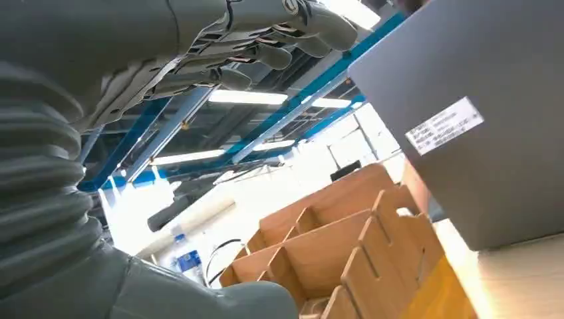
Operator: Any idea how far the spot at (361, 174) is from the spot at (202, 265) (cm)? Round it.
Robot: 78 cm
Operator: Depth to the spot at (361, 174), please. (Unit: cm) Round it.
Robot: 23 cm
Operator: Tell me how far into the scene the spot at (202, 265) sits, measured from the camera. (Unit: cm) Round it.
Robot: 87 cm
